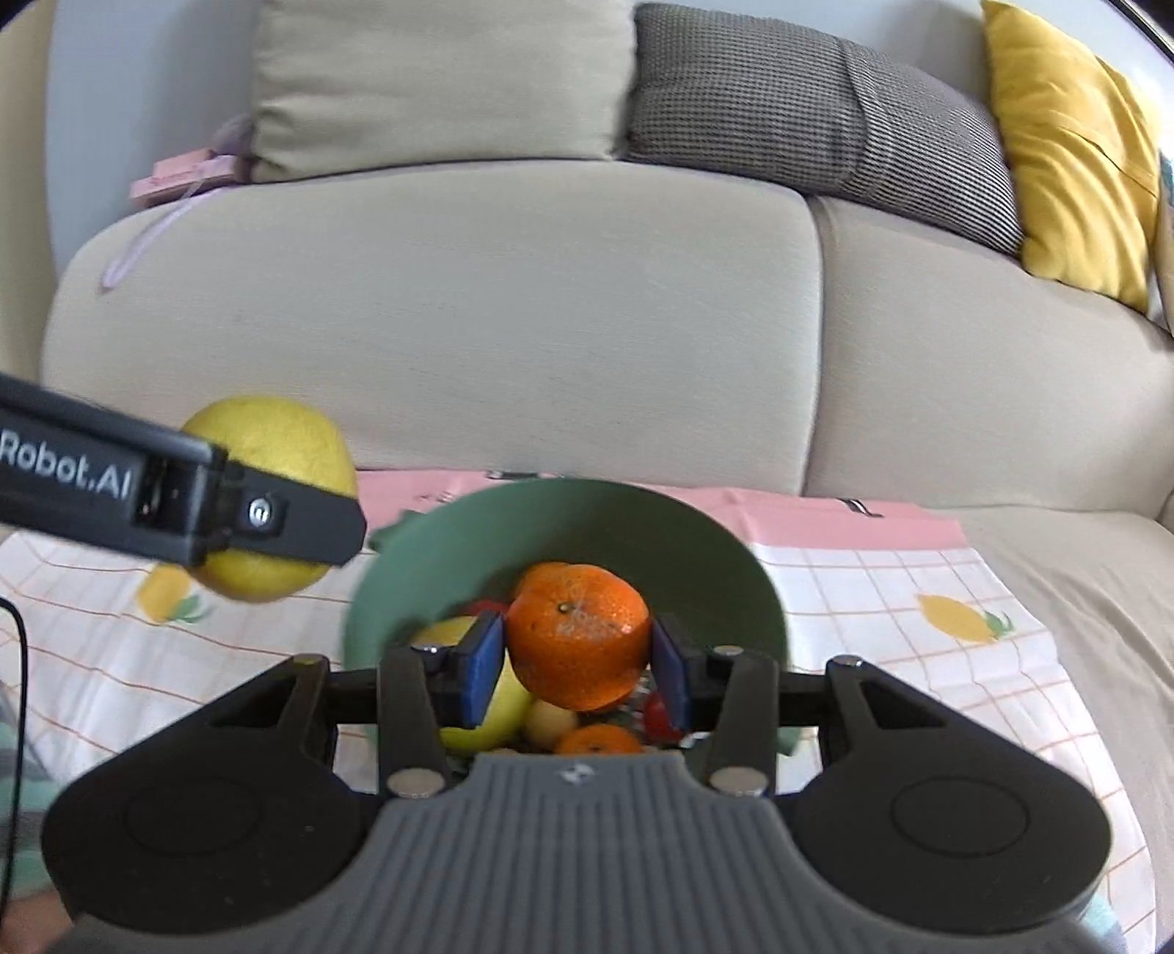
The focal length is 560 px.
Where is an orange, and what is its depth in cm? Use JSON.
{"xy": [577, 624], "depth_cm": 12.7}
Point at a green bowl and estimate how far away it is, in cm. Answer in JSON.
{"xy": [467, 551], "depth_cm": 30.7}
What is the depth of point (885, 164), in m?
0.435
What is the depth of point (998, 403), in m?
0.484
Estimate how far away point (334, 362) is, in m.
0.473
